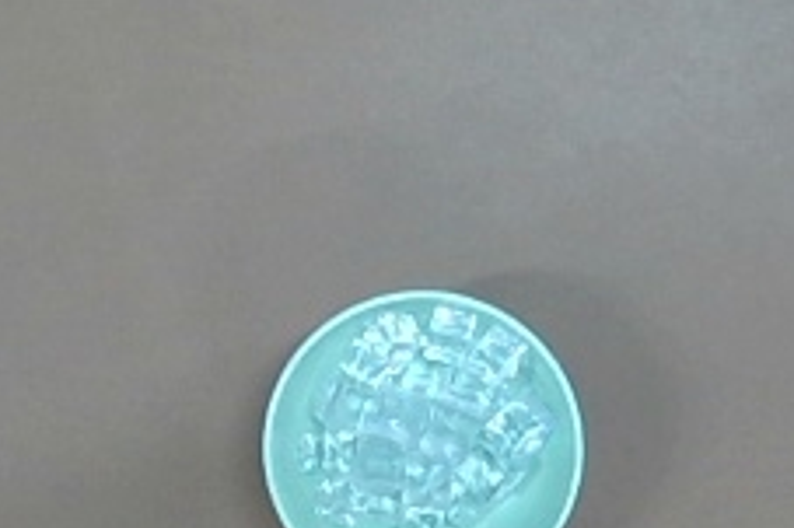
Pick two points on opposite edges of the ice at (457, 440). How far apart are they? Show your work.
Real size ≈ 9.8 cm
Edge pixels: (326, 383), (530, 473)
Size in the image = √((530 - 326)² + (473 - 383)²) = 223 px
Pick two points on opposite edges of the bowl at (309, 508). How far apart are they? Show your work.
Real size ≈ 13.7 cm
Edge pixels: (264, 449), (585, 449)
Size in the image = 585 - 264 = 321 px
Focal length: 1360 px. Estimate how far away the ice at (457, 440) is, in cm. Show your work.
Distance = focal length · real size / size in the image = 1360 · 9.8 / 223 = 59.8 cm
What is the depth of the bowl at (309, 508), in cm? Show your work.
Distance = focal length · real size / size in the image = 1360 · 13.7 / 321 = 58.0 cm
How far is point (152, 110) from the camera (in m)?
0.602
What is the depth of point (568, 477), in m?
0.579
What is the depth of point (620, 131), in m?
0.603
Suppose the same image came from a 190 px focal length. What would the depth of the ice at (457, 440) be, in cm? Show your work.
Distance = focal length · real size / size in the image = 190 · 9.8 / 223 = 8.3 cm
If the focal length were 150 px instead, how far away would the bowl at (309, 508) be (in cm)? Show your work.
Distance = focal length · real size / size in the image = 150 · 13.7 / 321 = 6.4 cm
